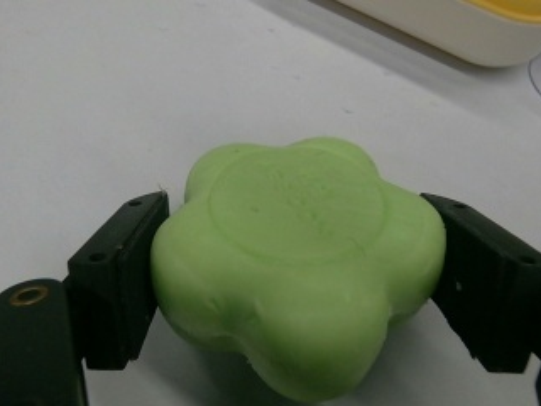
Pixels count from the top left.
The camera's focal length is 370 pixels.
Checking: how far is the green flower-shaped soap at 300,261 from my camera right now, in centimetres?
6.4 centimetres or so.
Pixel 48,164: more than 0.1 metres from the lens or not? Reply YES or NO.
YES
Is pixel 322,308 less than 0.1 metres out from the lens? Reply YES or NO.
YES
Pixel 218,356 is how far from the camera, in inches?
4.0 inches, roughly.
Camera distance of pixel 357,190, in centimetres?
Approximately 7.6 centimetres.
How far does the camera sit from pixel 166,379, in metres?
I'd estimate 0.099 metres.
